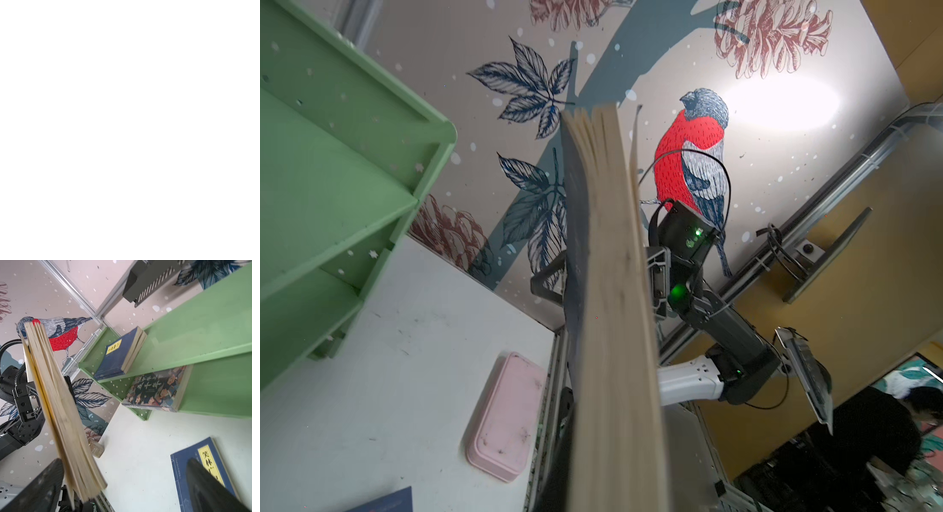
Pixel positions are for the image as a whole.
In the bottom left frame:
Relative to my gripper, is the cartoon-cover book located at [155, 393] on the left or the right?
Right.

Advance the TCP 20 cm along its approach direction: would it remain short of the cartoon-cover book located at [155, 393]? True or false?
True.

